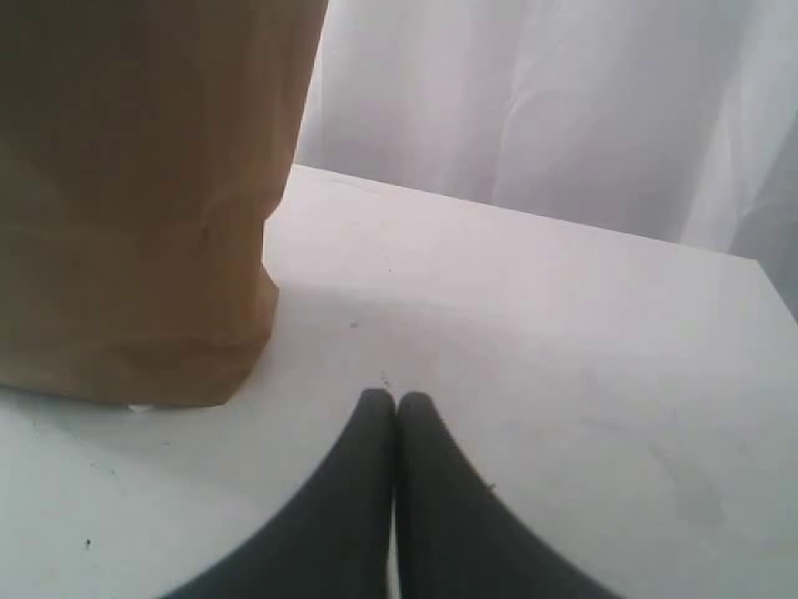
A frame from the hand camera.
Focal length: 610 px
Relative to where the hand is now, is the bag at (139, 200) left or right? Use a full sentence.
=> From the hand's current position, the bag at (139, 200) is to the left.
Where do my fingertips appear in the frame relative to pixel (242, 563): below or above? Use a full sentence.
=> The fingertips appear above pixel (242, 563) in the frame.
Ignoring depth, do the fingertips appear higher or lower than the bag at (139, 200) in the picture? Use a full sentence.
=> In the picture, the fingertips appear lower than the bag at (139, 200).
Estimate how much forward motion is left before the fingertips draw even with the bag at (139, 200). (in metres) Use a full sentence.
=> In the pointing direction, the distance still to close between the jaws and the bag at (139, 200) is 0.182 m.
